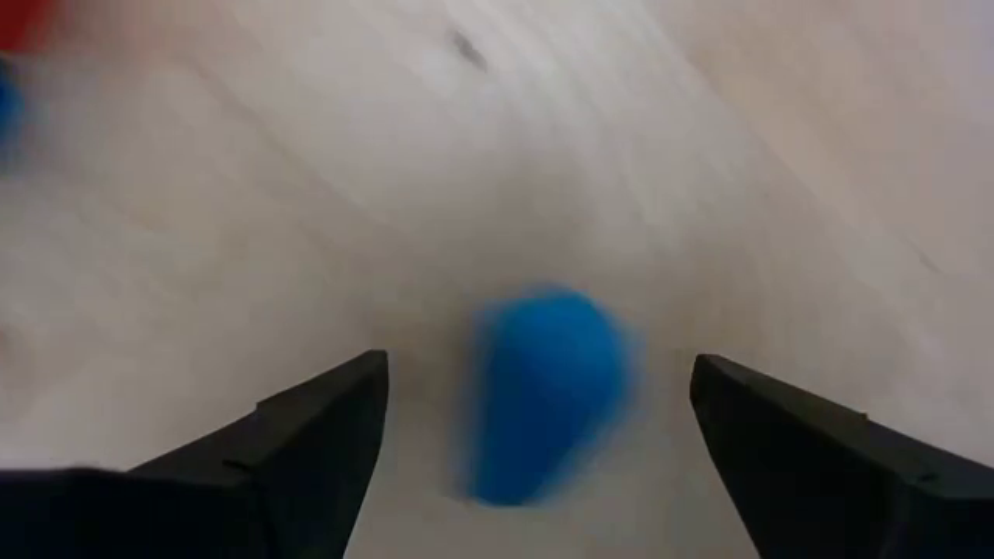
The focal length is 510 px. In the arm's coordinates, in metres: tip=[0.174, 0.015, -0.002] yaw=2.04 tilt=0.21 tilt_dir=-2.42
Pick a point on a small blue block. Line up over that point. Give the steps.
Small blue block: pixel (547, 393)
Going straight down, the gripper lands at: (542, 338)
Offset right in the picture ≈ 0.002 m
Offset up in the picture ≈ -0.016 m
Picture right, in the arm's axes = (cos(yaw), sin(yaw)) = (cos(2.04), sin(2.04)) = (-0.452, 0.892)
Picture up, in the arm's axes = (-sin(yaw), cos(yaw)) = (-0.892, -0.452)
Move = offset right × picture right + offset up × picture up = 0.002 × (-0.452, 0.892) + (-0.016) × (-0.892, -0.452) = (0.013, 0.009) m
Target = tip + move = (0.174, 0.015) + (0.013, 0.009) = (0.187, 0.024) m
Distance to move = √(0.013² + 0.009²) = 0.016 m
Lined up before the move (within 0.02 m)? 0.016 < 0.02, so yes
